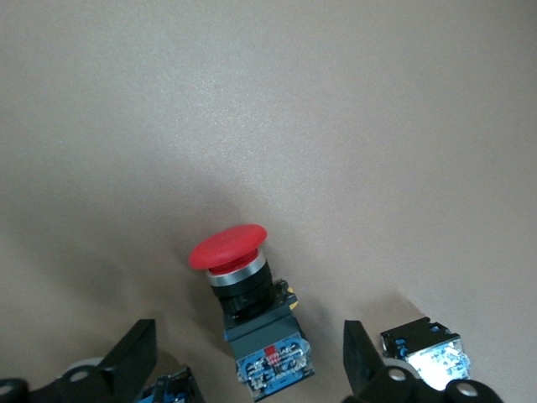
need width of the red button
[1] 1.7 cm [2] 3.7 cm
2
